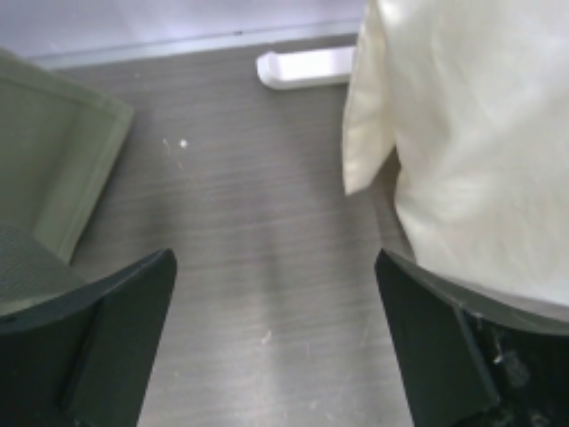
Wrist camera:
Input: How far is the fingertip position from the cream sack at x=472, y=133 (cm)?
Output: 10.5
